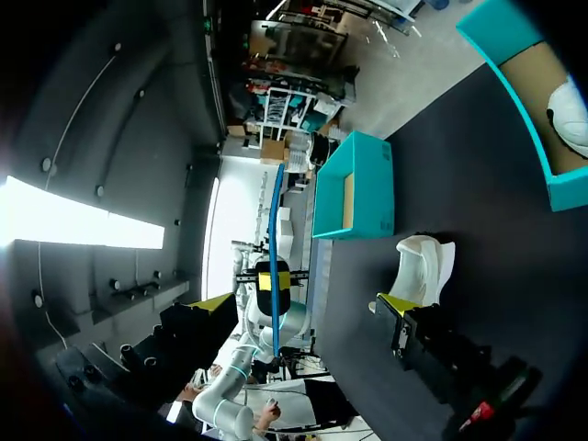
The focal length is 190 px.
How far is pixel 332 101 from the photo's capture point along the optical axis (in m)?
2.779

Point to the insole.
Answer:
(277, 211)

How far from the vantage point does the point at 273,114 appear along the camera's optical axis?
334.7 centimetres

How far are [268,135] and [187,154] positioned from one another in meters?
2.169

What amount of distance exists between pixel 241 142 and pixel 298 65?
9.531 ft

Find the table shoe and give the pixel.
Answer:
(423, 266)

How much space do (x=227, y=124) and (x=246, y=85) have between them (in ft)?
6.208

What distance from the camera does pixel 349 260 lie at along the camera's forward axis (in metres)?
0.762

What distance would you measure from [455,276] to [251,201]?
484.2 centimetres

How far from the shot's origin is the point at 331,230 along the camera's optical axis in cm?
84.7

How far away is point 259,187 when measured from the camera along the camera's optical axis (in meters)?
4.825

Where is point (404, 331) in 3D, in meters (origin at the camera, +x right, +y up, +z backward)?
(0.044, -0.047, -0.069)

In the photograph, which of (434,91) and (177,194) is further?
(177,194)

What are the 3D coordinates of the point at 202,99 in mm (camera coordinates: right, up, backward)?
(-2037, 2477, -2767)

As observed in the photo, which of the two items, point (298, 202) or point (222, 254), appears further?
point (222, 254)

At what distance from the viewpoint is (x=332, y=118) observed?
10.710 ft

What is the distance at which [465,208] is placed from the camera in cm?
28.1

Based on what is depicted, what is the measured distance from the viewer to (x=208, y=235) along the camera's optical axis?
14.603 feet

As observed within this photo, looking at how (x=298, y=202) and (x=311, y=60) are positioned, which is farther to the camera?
(x=311, y=60)
